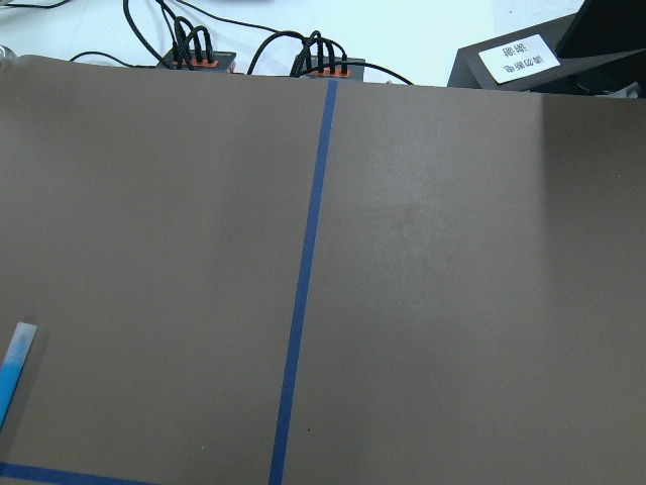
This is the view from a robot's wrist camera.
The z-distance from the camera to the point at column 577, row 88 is 21 inches.
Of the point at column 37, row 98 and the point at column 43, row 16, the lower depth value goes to the point at column 37, row 98.
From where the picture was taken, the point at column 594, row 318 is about 16 inches away.
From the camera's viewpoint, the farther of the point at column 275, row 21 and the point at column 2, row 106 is the point at column 275, row 21.
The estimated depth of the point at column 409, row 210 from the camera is 17 inches.
